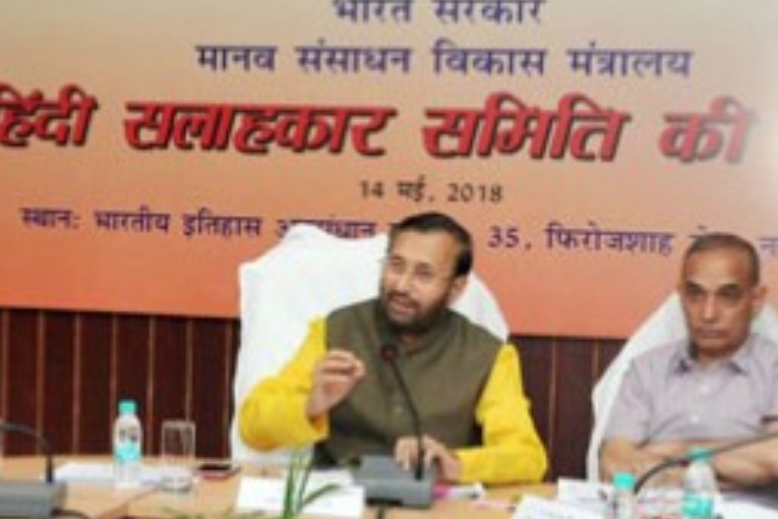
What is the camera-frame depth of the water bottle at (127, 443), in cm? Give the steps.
Edges: (128, 398), (127, 489)
Physical span across the line of sight ≈ 17.9 cm
Span in the image = √((128 - 127)² + (489 - 398)²) = 91 px
Focal length ≈ 1960 px
Distance = focal length × physical span / span in the image = 1960 × 17.9 / 91 = 385.5 cm
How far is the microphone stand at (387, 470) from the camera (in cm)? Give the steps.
Edges: (383, 345), (430, 505)
Physical span across the line of sight ≈ 31.0 cm
Span in the image = √((430 - 383)² + (505 - 345)²) = 167 px
Distance = focal length × physical span / span in the image = 1960 × 31.0 / 167 = 363.8 cm
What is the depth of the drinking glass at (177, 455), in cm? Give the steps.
Edges: (178, 419), (173, 492)
Physical span across the line of sight ≈ 15.4 cm
Span in the image = √((178 - 173)² + (492 - 419)²) = 73 px
Distance = focal length × physical span / span in the image = 1960 × 15.4 / 73 = 413.5 cm
